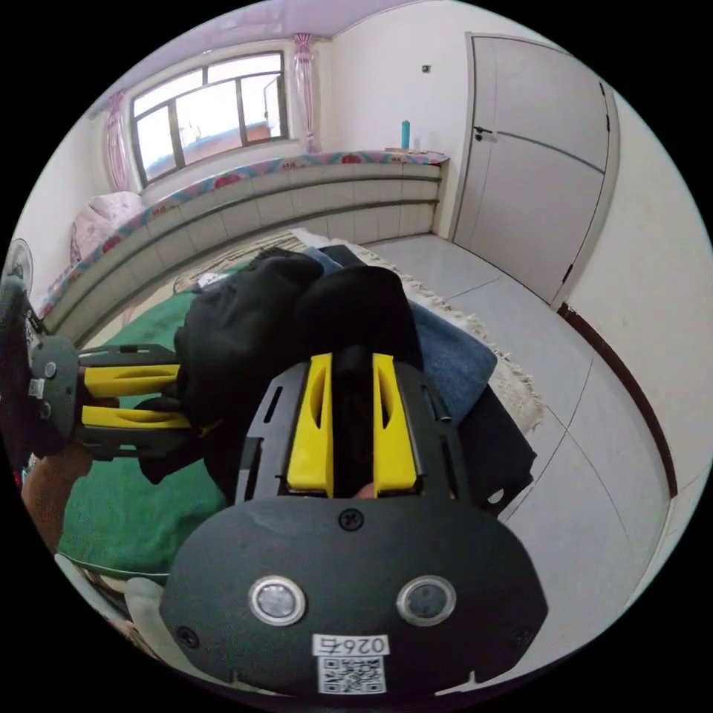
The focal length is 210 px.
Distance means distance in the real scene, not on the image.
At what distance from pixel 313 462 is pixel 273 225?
1591 millimetres

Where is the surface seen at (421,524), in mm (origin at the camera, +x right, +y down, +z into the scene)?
(16, 42, 43)

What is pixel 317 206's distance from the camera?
4.091 ft

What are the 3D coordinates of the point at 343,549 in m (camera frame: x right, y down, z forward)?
(-0.003, 0.045, 0.038)

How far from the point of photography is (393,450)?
0.07 metres

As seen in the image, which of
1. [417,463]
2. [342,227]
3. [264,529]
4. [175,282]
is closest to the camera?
[264,529]

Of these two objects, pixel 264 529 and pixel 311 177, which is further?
pixel 311 177

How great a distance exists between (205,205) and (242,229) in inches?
12.20

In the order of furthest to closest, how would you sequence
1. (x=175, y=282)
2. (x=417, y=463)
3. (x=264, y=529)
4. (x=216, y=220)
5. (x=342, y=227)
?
1. (x=342, y=227)
2. (x=216, y=220)
3. (x=175, y=282)
4. (x=417, y=463)
5. (x=264, y=529)

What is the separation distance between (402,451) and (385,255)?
1821mm

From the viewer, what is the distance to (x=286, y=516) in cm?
4.4

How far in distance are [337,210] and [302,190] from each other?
321 millimetres

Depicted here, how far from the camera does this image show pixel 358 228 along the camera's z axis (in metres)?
1.54

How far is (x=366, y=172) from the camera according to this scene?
1206 millimetres

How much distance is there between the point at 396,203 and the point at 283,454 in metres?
2.07

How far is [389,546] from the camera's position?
39 mm

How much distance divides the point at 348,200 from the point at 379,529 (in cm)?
180.9

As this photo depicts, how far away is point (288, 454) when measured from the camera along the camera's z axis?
0.220 ft

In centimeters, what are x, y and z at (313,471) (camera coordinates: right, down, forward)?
(-1.4, 3.6, 6.3)

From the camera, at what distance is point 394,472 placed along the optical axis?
0.206 feet

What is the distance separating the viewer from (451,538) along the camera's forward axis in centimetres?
3.9

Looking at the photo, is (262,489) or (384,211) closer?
(262,489)
